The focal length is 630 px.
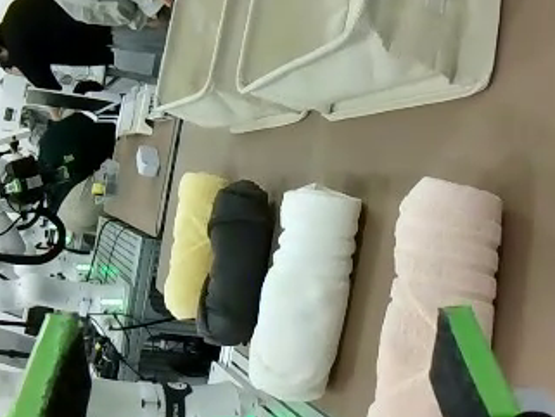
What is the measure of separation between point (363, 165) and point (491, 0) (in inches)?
9.01

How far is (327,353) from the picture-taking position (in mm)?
606

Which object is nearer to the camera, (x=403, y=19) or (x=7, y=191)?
(x=403, y=19)

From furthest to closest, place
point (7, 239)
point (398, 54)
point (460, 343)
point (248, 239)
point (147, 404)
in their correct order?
point (7, 239), point (147, 404), point (248, 239), point (398, 54), point (460, 343)

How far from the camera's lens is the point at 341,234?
1.963 ft

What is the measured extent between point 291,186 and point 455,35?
0.355 metres

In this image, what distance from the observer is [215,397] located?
1.122 meters

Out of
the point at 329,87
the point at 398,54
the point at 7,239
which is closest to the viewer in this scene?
the point at 398,54

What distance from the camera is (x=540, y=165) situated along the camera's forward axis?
0.433 metres

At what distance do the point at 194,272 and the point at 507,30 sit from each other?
0.611m

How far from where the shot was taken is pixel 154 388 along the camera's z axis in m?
1.088

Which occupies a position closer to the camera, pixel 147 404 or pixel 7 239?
pixel 147 404

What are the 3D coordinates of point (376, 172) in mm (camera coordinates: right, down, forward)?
(99, -36, 628)

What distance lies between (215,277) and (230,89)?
0.239 m

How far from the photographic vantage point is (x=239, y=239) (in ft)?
2.565

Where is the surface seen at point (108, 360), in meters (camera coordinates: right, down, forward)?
(-0.622, 0.568, 2.228)

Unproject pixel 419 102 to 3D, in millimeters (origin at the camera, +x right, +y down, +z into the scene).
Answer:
(129, -95, 558)

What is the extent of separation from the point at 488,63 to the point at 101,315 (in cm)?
201.5

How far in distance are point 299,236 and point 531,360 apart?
0.852ft

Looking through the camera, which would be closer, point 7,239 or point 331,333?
point 331,333

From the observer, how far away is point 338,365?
627mm

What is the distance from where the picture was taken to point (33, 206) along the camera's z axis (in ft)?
3.942

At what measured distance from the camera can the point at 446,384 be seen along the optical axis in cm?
12.6
